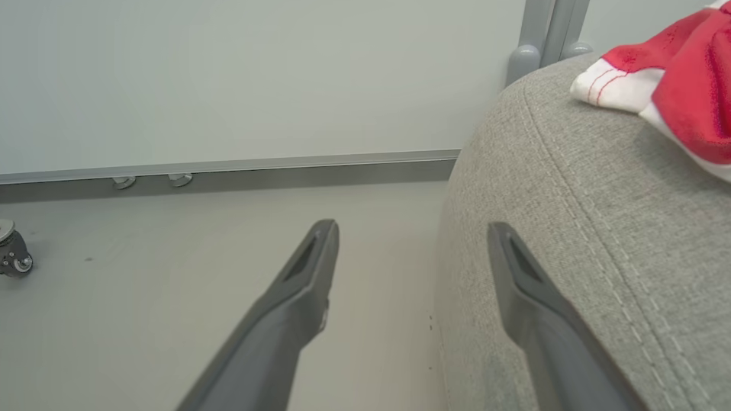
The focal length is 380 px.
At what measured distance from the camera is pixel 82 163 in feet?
2.026

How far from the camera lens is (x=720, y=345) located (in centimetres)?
9.1

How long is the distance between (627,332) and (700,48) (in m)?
0.116

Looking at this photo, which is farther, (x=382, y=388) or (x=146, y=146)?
(x=146, y=146)

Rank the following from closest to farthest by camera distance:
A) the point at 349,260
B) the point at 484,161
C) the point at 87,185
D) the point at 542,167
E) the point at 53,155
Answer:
the point at 542,167
the point at 484,161
the point at 349,260
the point at 53,155
the point at 87,185

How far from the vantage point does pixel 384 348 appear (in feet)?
1.446

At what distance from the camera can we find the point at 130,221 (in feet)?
2.117

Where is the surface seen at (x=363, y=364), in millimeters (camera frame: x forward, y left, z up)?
(430, 1, -182)

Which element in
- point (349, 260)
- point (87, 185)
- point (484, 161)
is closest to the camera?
point (484, 161)

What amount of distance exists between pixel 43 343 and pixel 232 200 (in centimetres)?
30.7

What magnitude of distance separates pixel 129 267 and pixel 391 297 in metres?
0.390

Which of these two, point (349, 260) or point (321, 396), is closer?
point (321, 396)

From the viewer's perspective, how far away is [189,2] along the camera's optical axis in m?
0.444

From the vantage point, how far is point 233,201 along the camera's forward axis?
649mm

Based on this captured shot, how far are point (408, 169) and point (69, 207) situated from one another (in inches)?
23.68

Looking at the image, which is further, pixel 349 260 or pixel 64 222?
pixel 64 222

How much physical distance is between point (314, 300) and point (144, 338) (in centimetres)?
50.1

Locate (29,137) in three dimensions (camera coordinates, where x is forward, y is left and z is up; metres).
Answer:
(0.584, 0.503, 0.102)

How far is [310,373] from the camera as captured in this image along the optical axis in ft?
1.416

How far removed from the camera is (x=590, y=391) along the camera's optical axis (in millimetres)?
58

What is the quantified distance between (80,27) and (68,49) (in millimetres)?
41

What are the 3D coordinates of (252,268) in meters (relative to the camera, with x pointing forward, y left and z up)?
(0.545, 0.157, -0.090)

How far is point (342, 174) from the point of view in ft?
2.196
